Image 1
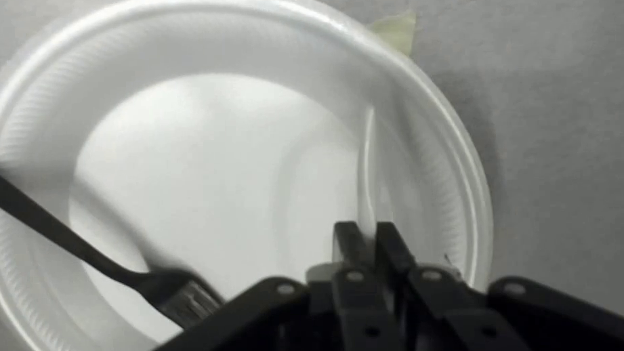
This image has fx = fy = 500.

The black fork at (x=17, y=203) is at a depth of 7.8 inches.
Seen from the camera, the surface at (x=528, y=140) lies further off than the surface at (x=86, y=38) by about 1.6 inches.
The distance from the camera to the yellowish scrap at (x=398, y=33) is 7.9 inches.
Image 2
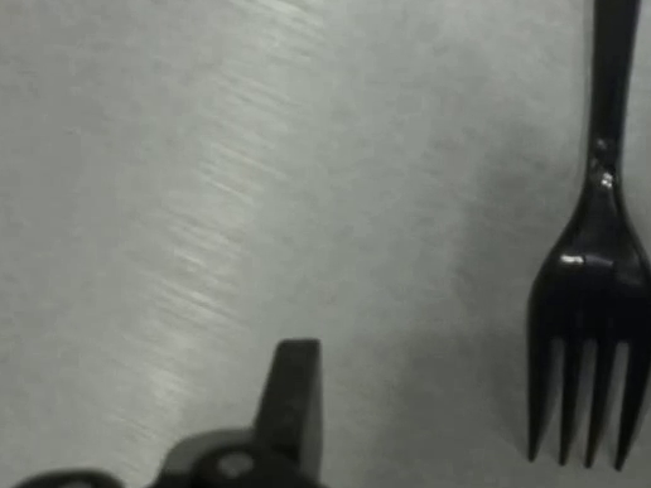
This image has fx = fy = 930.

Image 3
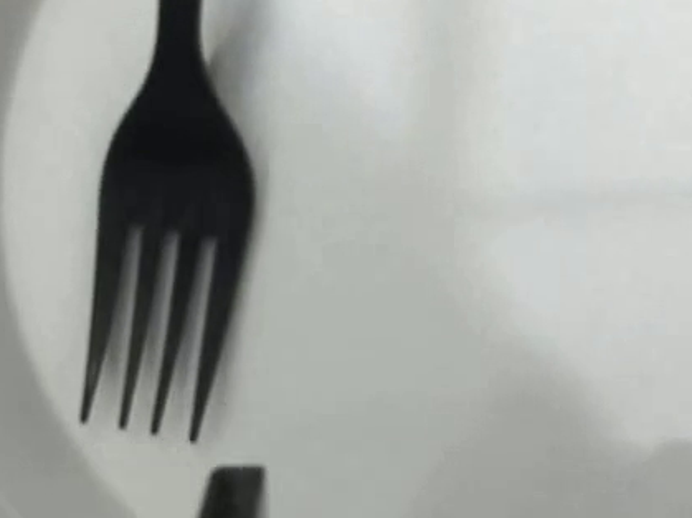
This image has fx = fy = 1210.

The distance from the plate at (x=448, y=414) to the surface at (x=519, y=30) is 2.7 inches.
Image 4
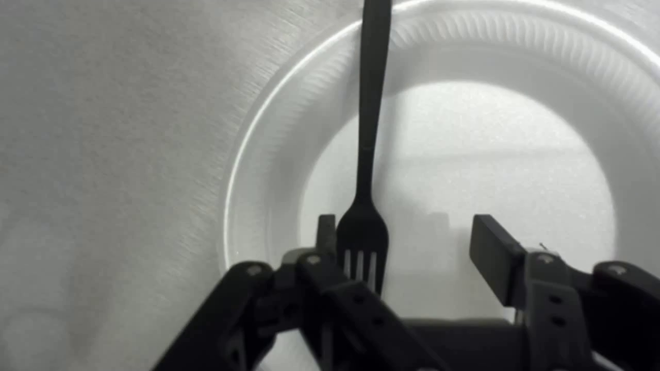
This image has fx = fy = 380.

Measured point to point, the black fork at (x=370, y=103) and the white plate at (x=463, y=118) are 2.0 inches apart.
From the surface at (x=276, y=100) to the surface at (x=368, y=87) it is 1.7 inches.
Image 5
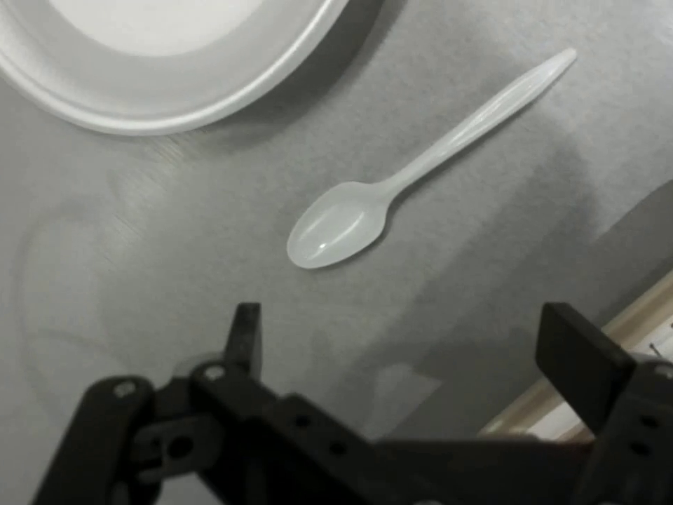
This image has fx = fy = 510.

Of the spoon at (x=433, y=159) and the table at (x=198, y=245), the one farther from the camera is the table.
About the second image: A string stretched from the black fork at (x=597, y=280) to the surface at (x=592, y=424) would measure 1.4 inches.
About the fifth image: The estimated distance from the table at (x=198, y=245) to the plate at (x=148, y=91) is 3.1 inches.
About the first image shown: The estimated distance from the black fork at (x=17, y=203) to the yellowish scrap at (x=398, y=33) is 6.7 inches.
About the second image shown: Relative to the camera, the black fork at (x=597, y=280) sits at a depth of 7.7 inches.
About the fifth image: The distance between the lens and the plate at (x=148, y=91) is 8.7 inches.
